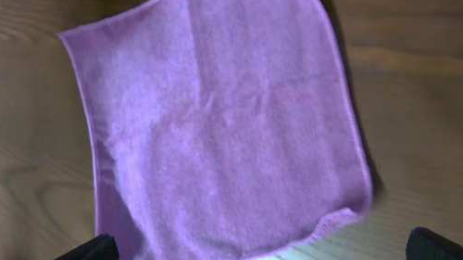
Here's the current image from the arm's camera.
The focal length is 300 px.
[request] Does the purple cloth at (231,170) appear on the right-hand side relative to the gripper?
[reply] No
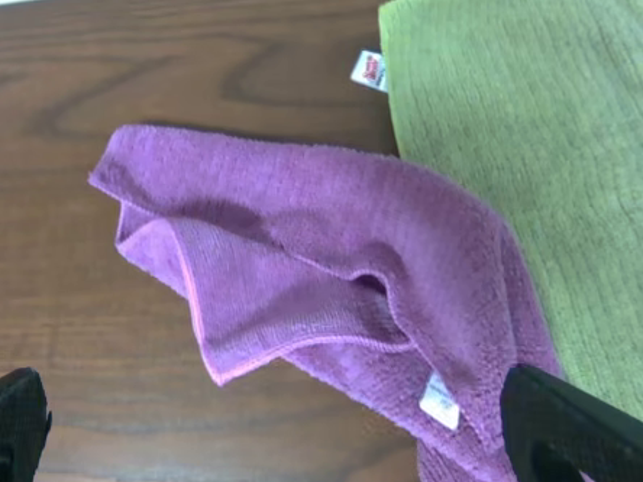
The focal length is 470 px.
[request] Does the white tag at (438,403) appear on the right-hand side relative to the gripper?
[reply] Yes
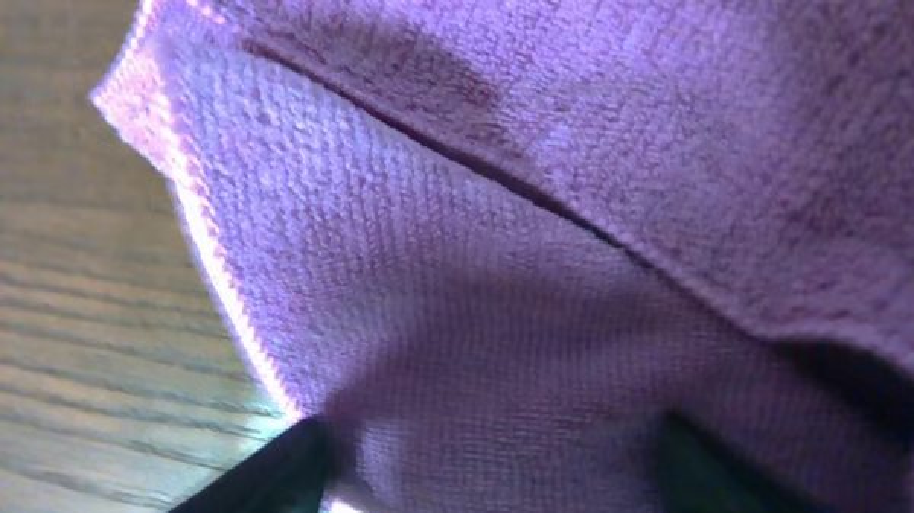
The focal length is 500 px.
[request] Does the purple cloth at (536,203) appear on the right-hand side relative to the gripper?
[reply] Yes
